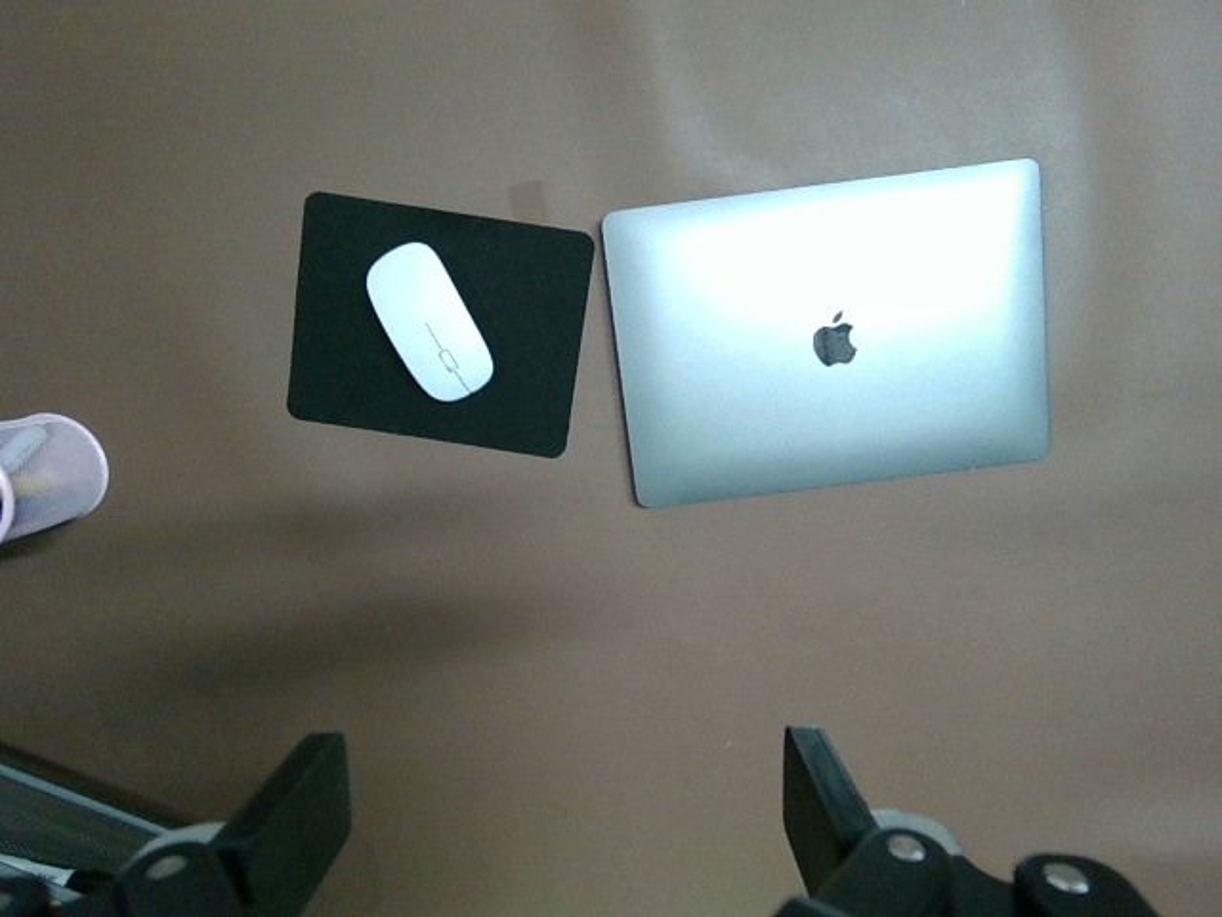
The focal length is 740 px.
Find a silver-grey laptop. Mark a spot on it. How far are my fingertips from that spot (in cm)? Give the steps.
Where the fingertips would meet: at (570, 746), depth ≈ 16.4 cm
Silver-grey laptop: at (842, 333), depth ≈ 52.3 cm
Ahead = object depth - fingertip depth = 52.3 - 16.4 = 35.9 cm
Right of the fingertips ≈ 17.0 cm
Down from the fingertips ≈ -15.7 cm
Straight-line distance = √(ahead² + right² + down²) = √(35.9² + 17.0² + (-15.7)²) = 42.7 cm
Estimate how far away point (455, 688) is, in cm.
57.8
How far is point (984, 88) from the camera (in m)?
0.501
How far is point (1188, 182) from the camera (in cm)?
50.9
